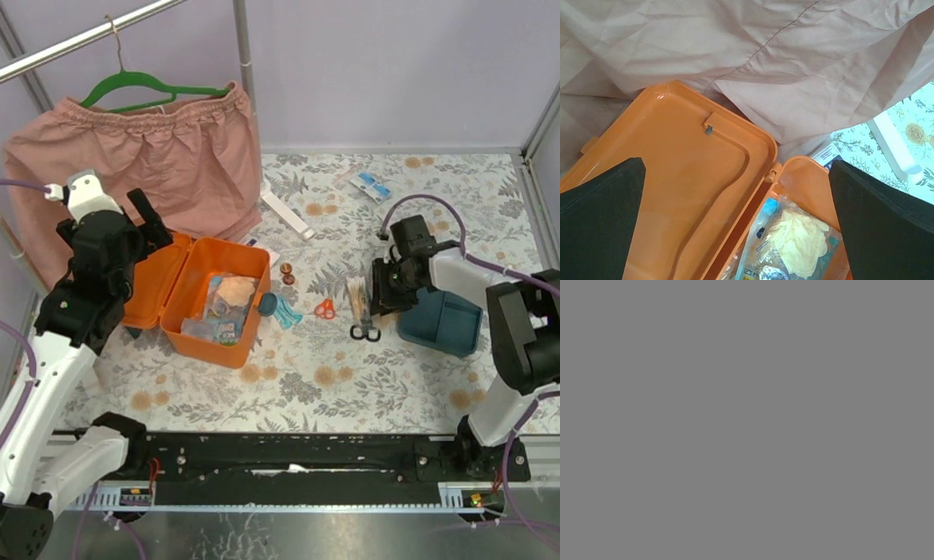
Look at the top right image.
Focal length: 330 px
Operator: Give me the fingertip distance to the lid at 670,191. I need it in m. A rough figure will do. Return JSON.
Robot: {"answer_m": 0.20}
Operator: Looking at this photo, what's the depth of the packets at 792,245? I need it in m. A rough figure will do. Return JSON.
Robot: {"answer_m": 0.40}
Operator: Which way is the packets at 792,245, left or right of the gripper jaws? Return JSON.
Robot: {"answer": "right"}
